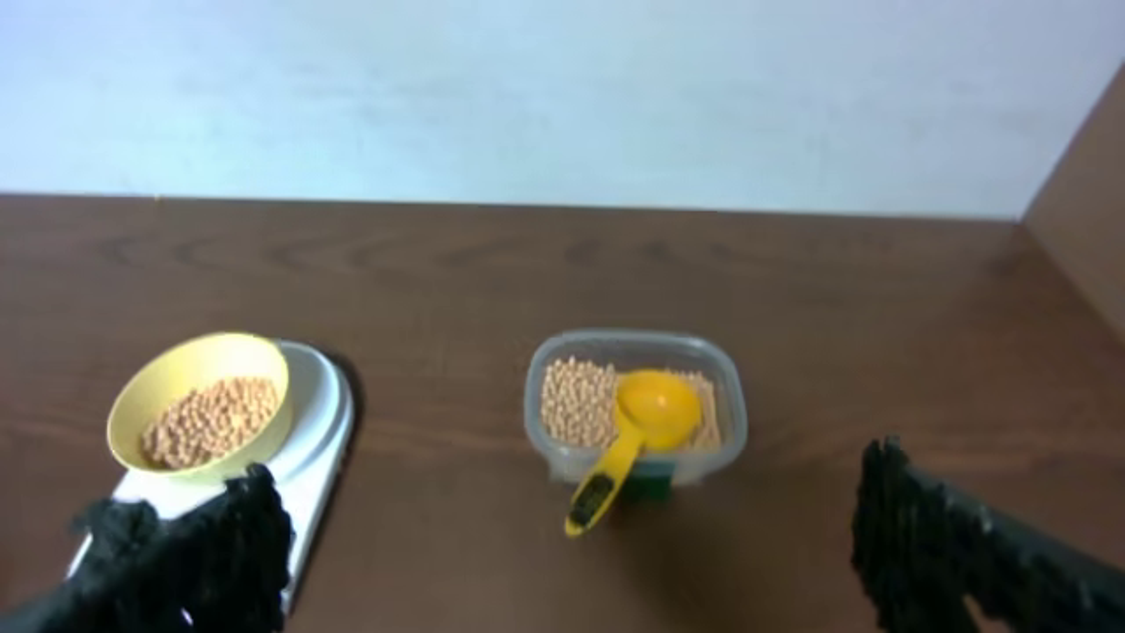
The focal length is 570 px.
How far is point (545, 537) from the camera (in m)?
0.423
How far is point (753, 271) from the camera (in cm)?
63.2
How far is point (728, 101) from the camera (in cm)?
61.1
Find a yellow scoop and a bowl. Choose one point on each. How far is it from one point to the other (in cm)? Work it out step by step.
Yellow scoop: at (658, 412), depth: about 42.1 cm
Bowl: at (229, 354), depth: about 44.7 cm
Difference in the image plane: about 33.6 cm
Depth difference = 44.7 - 42.1 = 2.6 cm
Straight-line distance = sqrt(difference in the image plane^2 + depth difference^2) = sqrt(33.6^2 + 2.6^2) = 33.7 cm
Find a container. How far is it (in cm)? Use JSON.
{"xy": [630, 349], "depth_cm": 46.5}
